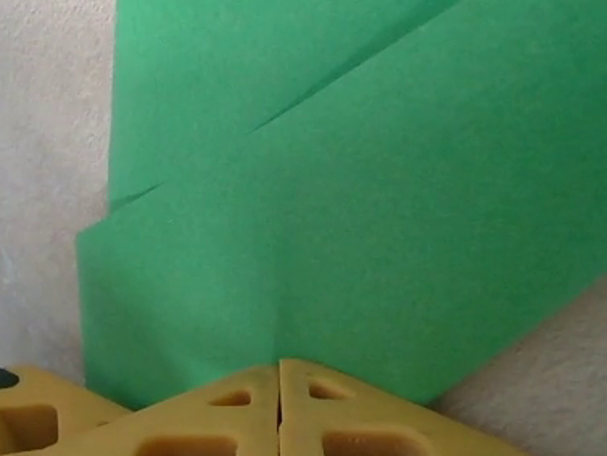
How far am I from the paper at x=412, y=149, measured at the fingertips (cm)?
4.6 centimeters in a straight line.
